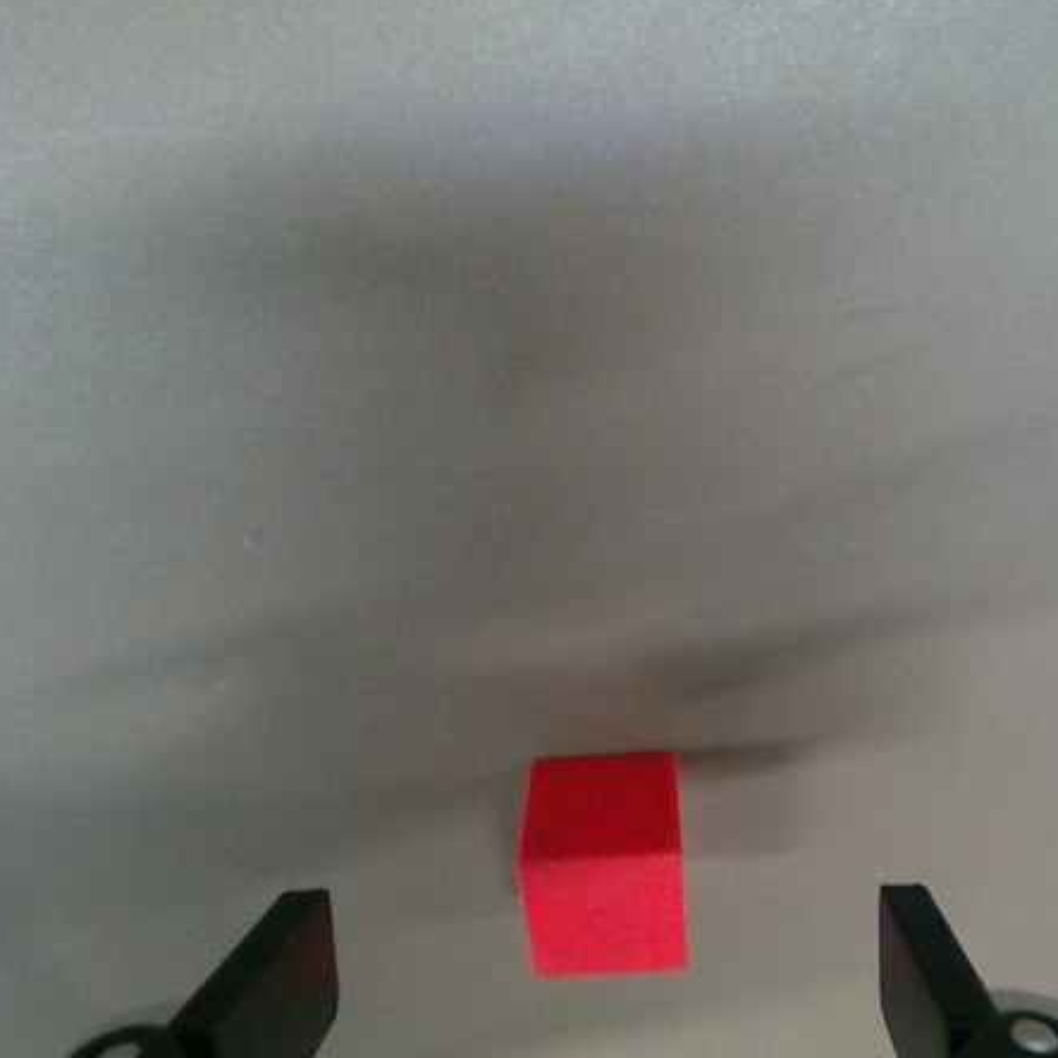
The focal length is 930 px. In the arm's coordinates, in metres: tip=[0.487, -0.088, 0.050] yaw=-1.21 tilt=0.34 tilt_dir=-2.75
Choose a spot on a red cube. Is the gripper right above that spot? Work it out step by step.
Red cube: pixel (603, 860)
Spot straight below the gripper: (617, 710)
Error right in the picture ~ -0.003 m
Error up in the picture ~ -0.016 m
Picture right, in the arm's axes = (cos(yaw), sin(yaw)) = (cos(-1.21), sin(-1.21)) = (0.353, -0.936)
Picture up, in the arm's axes = (-sin(yaw), cos(yaw)) = (0.936, 0.353)
Move = error right * picture right + error up * picture up = -0.003 * (0.353, -0.936) + (-0.016) * (0.936, 0.353) = (-0.016, -0.003) m
New position = tip + move = (0.487, -0.088) + (-0.016, -0.003) = (0.471, -0.091) m
Distance to move = sqrt((-0.016)**2 + (-0.003)**2) = 0.016 m
Lined up (within 0.02 m)? 0.016 < 0.02, so yes
